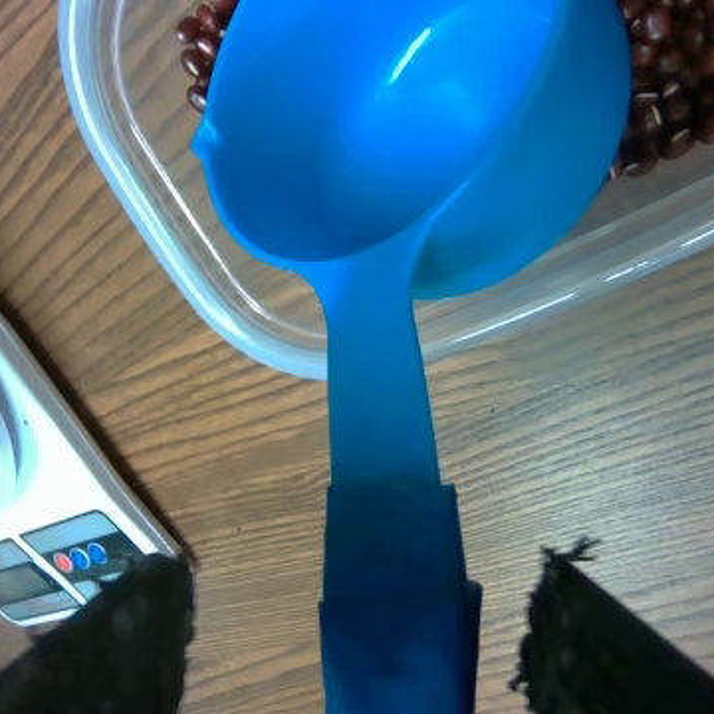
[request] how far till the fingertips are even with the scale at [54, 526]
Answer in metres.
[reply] 0.174 m.
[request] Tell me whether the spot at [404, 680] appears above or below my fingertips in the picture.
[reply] Below.
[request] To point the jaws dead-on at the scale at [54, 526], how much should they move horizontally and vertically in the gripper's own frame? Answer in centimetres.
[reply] Left by 15.4 cm; down by 13.4 cm.
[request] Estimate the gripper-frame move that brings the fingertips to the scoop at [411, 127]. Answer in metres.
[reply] Right by 0.009 m; up by 0.057 m; forward by 0.088 m.
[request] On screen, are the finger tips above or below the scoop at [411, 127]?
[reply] Below.
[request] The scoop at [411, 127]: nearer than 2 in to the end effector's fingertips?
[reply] No.
